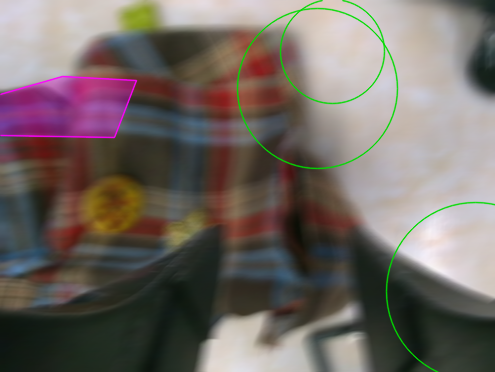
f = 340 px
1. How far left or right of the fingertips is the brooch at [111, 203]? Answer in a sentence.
Laterally, the brooch at [111, 203] lies away from the gripper tips by 13.0 centimeters to the left.
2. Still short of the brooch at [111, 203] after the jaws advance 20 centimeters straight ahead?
Nope.
